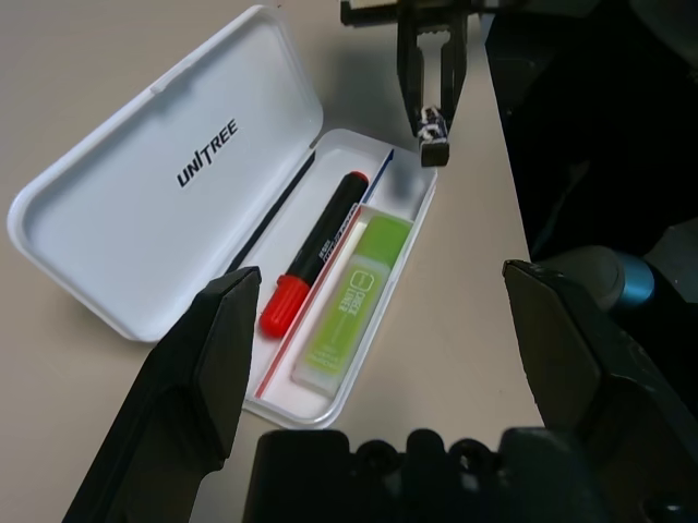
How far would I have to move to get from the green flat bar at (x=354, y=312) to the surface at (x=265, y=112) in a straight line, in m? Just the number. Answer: 0.136
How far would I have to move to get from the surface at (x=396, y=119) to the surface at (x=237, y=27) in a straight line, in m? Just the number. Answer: 0.165
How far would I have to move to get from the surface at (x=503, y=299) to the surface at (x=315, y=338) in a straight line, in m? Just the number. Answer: 0.117
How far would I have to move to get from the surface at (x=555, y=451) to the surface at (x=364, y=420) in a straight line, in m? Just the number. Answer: 0.155
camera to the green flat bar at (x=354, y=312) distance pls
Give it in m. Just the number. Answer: 0.236
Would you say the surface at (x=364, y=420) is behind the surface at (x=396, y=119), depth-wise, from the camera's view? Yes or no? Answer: No
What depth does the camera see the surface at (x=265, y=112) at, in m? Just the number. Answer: 0.268
